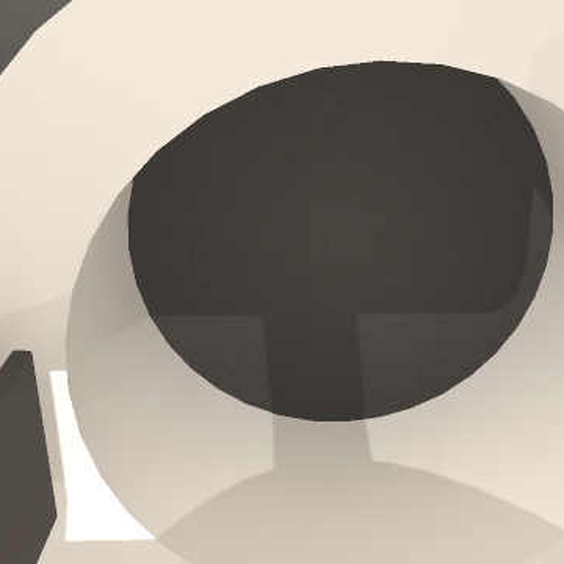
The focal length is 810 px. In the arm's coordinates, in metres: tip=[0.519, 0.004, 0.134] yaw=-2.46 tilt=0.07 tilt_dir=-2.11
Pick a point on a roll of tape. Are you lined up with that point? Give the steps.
Roll of tape: pixel (469, 467)
Going straight down, the gripper lands at: (353, 264)
Offset right in the picture ≈ 0.017 m
Offset up in the picture ≈ -0.028 m
Picture right, in the arm's axes = (cos(yaw), sin(yaw)) = (cos(-2.46), sin(-2.46)) = (-0.777, -0.630)
Picture up, in the arm's axes = (-sin(yaw), cos(yaw)) = (0.630, -0.777)
Move = offset right · picture right + offset up · picture up = 0.017 · (-0.777, -0.630) + (-0.028) · (0.630, -0.777) = (-0.031, 0.011) m
Target = tip + move = (0.519, 0.004) + (-0.031, 0.011) = (0.488, 0.015) m
Distance to move = √((-0.031)² + 0.011²) = 0.033 m
Lined up (within 0.02 m)? 0.033 ≥ 0.02, so no
